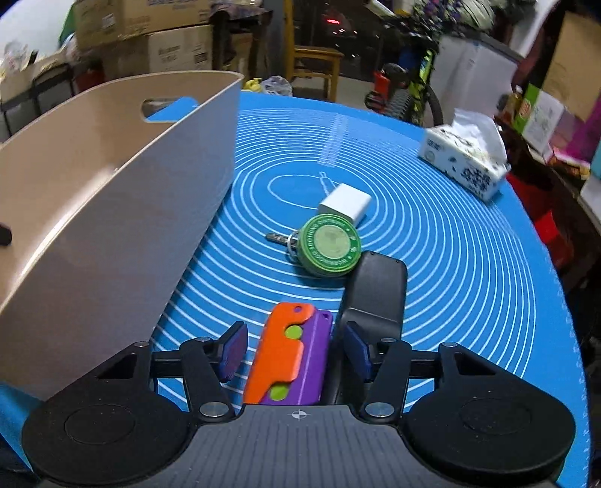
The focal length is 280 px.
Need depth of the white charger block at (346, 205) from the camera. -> I'd say 25.0cm.
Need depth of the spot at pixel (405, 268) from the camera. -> I'd say 21.9cm.
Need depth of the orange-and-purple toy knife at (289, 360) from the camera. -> I'd say 14.9cm.
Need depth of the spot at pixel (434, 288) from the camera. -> I'd say 22.6cm.
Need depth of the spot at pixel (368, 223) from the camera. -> I'd say 27.3cm.
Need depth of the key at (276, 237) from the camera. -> I'd say 24.2cm.
